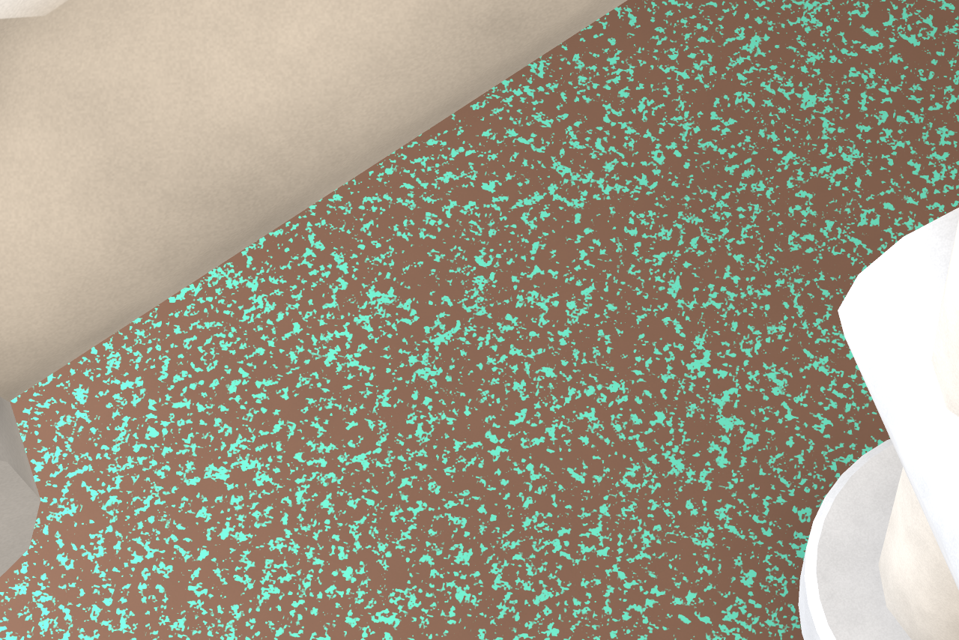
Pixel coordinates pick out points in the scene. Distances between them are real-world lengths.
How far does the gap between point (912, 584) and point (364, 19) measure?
56.9 centimetres

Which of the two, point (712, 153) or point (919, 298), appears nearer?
point (919, 298)

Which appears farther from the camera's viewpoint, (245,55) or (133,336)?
(133,336)

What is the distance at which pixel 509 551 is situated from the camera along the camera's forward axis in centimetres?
129.8

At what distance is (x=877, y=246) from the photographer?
136.3 centimetres

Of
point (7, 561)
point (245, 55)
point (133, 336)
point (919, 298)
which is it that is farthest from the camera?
point (133, 336)

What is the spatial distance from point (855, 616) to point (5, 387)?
572mm

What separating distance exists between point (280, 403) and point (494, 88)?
0.169 meters

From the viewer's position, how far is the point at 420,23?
69.8 centimetres

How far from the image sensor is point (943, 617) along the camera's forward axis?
1211 mm

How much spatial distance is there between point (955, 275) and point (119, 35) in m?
0.411

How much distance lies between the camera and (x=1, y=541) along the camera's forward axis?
2.461ft

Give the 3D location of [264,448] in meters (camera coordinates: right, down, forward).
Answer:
(-0.084, 0.050, 1.319)

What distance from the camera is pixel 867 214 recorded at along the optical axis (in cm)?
137.0

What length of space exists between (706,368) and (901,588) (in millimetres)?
150

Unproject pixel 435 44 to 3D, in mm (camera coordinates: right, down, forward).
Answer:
(-9, -57, 702)

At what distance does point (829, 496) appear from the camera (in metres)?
1.273

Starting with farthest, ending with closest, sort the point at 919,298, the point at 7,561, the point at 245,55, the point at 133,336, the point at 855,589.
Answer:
1. the point at 133,336
2. the point at 855,589
3. the point at 919,298
4. the point at 7,561
5. the point at 245,55

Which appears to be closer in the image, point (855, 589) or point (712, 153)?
point (855, 589)

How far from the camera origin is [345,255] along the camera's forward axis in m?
1.360

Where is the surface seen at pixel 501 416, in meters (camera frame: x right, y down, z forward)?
(0.009, 0.038, 1.326)

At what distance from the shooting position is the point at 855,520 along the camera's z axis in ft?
4.153

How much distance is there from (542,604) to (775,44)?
273mm
